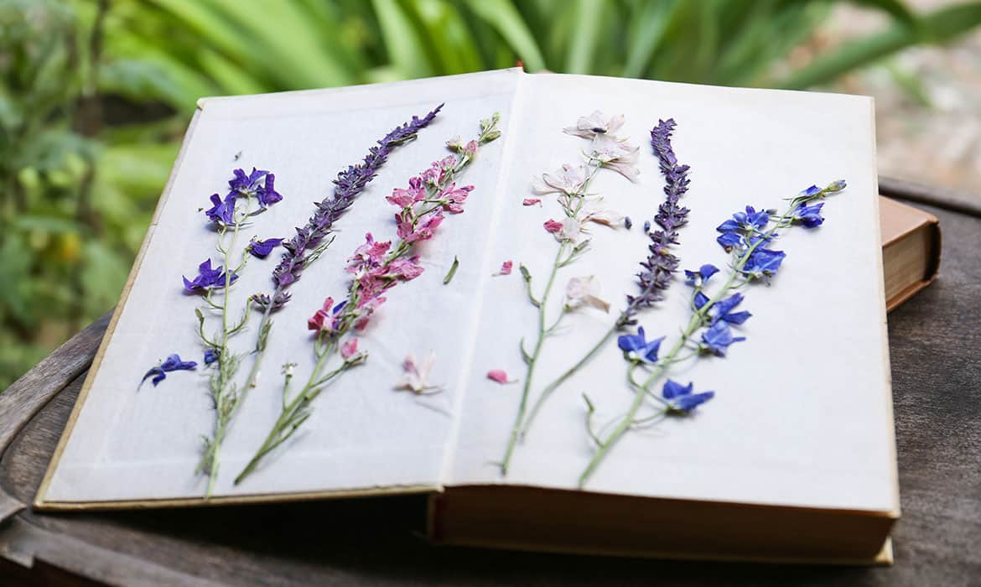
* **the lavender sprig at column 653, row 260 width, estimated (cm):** 1.2
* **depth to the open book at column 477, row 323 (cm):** 52.3
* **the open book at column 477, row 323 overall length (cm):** 28.4
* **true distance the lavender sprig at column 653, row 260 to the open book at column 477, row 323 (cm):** 7.6
